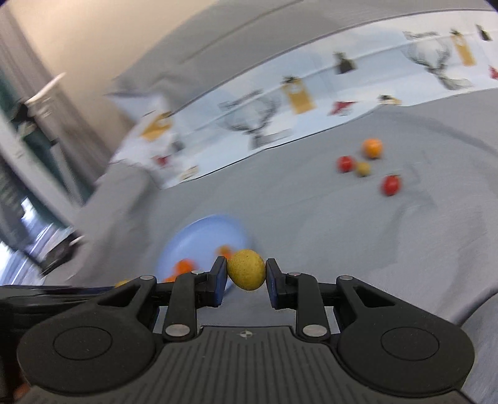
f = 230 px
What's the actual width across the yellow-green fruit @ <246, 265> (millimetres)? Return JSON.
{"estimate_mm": 24}
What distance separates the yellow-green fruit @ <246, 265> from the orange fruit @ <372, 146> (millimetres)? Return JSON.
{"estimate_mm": 370}
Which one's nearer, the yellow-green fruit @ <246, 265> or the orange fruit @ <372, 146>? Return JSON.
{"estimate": "yellow-green fruit"}
